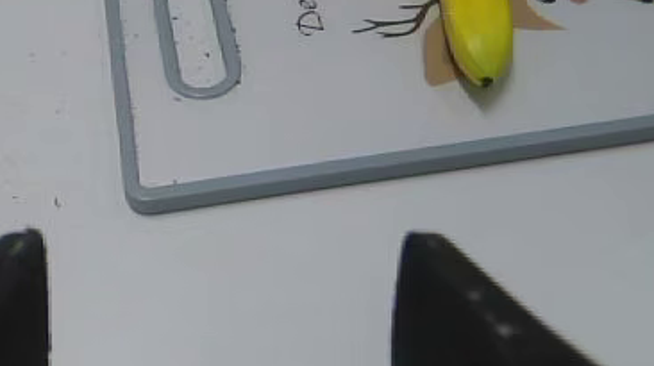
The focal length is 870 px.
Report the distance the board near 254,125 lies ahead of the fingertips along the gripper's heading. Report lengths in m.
~0.301 m.
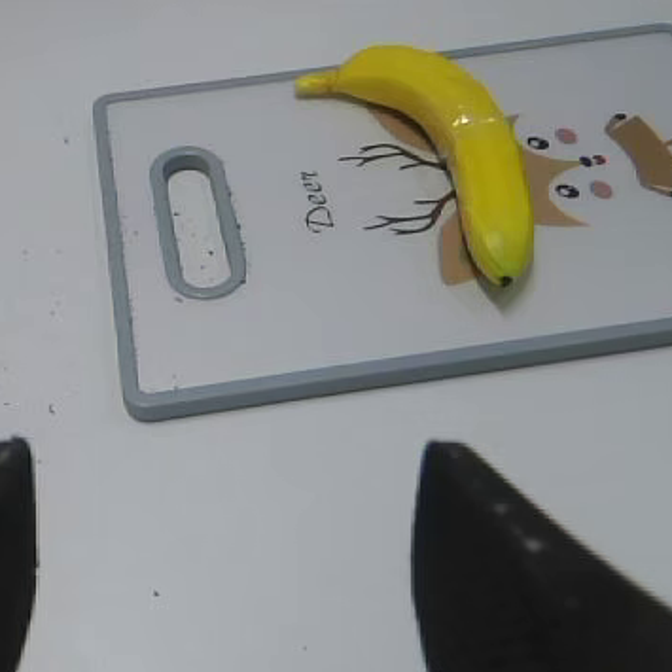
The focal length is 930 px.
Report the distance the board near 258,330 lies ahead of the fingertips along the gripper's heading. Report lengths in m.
~0.300 m.
